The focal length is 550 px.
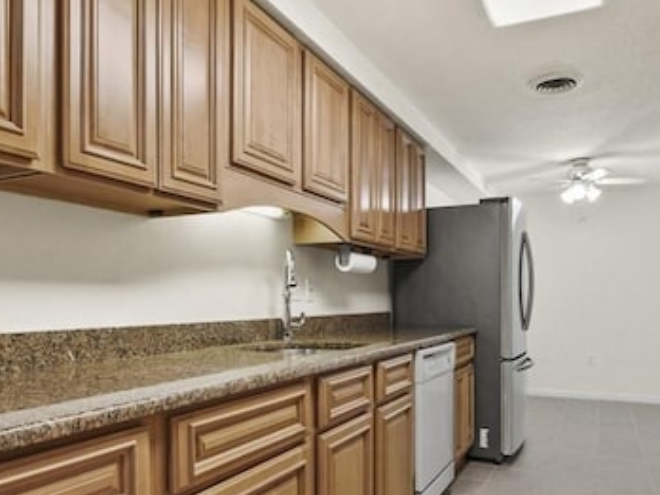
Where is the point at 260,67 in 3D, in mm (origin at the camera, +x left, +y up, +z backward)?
(244, 640, -2060)

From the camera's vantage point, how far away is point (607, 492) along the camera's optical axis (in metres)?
2.90

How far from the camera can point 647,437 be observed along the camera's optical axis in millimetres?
4060

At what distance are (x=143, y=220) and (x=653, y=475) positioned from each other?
3280 millimetres

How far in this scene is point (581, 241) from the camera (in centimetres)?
586

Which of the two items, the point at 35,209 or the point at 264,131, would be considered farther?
the point at 264,131

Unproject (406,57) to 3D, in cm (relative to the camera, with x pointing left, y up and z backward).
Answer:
(-39, 94, -283)

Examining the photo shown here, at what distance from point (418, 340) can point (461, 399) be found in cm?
88

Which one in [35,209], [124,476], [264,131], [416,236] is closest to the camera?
[124,476]

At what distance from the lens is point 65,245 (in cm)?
166

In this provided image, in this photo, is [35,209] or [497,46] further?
[497,46]

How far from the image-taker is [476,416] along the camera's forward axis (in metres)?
3.50

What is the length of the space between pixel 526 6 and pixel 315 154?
1.06 metres

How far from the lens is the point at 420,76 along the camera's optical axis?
3060mm

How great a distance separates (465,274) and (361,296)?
735 millimetres

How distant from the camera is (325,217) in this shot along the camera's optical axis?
2477 millimetres

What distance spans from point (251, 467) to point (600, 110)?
3156mm

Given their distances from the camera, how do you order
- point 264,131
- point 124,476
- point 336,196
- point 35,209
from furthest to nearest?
point 336,196
point 264,131
point 35,209
point 124,476

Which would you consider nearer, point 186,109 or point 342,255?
point 186,109

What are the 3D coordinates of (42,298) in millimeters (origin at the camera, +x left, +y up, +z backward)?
(804, -150, -1574)

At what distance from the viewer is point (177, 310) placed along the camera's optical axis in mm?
2037

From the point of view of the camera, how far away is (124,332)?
5.88 ft

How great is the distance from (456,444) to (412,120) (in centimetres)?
197
